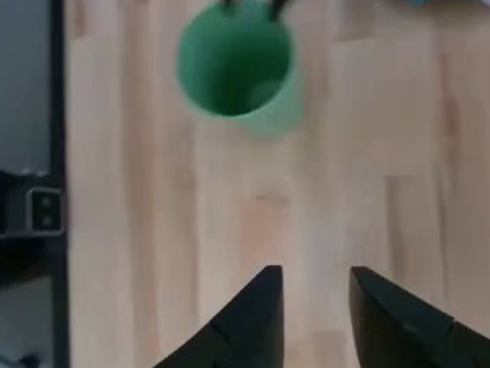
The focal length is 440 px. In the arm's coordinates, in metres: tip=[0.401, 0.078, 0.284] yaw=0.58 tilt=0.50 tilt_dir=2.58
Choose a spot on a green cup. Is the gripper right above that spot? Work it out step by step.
Green cup: pixel (237, 66)
Where the gripper would land: (370, 261)
Offset right in the image ≈ -0.107 m
Offset up in the image ≈ 0.167 m
Image right, in the arm's axes = (cos(yaw), sin(yaw)) = (cos(0.58), sin(0.58)) = (0.836, 0.548)
Image up, in the arm's axes = (-sin(yaw), cos(yaw)) = (-0.548, 0.836)
Move = offset right * image right + offset up * image up = -0.107 * (0.836, 0.548) + 0.167 * (-0.548, 0.836) = (-0.181, 0.081) m
Goal = tip + move = (0.401, 0.078) + (-0.181, 0.081) = (0.220, 0.159) m
Distance to move = sqrt((-0.181)^2 + 0.081^2) = 0.198 m
Lined up (within 0.02 m)? 0.198 >= 0.02, so no
